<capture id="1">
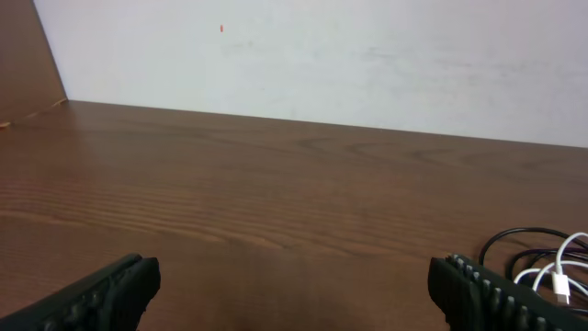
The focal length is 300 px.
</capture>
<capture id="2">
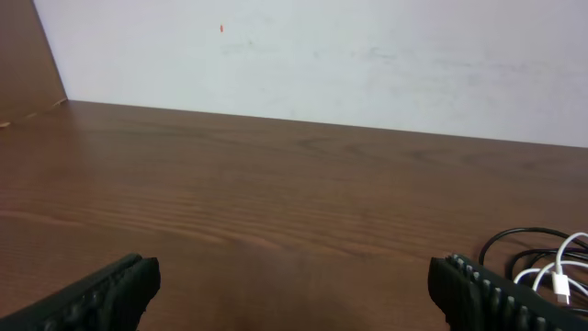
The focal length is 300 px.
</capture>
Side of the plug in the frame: right.
